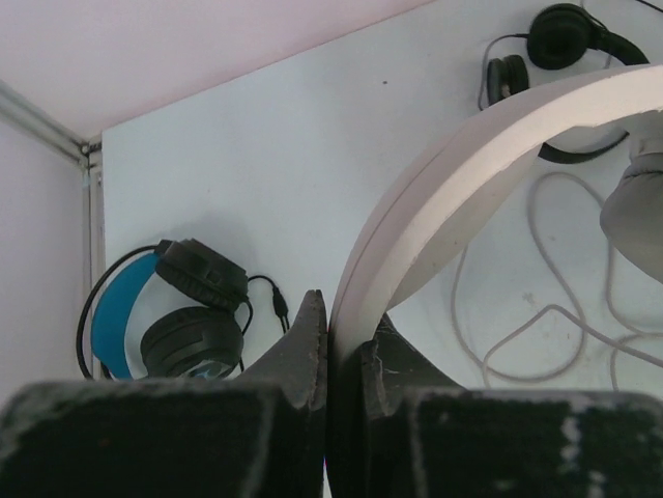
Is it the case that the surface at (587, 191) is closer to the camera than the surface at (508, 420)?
no
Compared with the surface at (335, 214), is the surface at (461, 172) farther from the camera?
no
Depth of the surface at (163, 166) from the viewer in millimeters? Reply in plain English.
I'd say 650 mm.
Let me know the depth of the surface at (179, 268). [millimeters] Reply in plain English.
It's roughly 463 mm from the lens.
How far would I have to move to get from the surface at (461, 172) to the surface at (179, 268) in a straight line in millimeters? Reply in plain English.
Just about 413 mm.
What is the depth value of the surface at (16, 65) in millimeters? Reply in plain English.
Its depth is about 589 mm.
